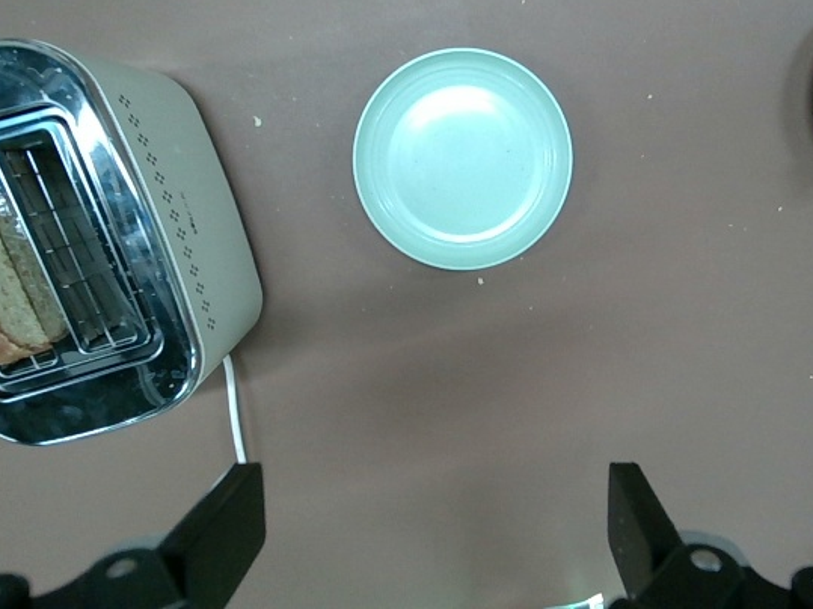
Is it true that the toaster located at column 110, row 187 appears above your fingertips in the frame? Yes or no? Yes.
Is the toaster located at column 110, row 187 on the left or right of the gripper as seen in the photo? The answer is left.
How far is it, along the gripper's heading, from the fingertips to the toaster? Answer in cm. 19.7 centimeters in the pointing direction.
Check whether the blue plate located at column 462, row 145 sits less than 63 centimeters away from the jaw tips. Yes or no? yes
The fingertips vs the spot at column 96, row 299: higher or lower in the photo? In the photo, the fingertips appear lower than the spot at column 96, row 299.
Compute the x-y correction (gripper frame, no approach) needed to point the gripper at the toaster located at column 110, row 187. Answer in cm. Move 21.2 centimeters left and 8.5 centimeters up.
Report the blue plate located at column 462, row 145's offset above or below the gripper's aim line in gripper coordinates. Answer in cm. It's 12.8 centimeters up in the gripper's frame.
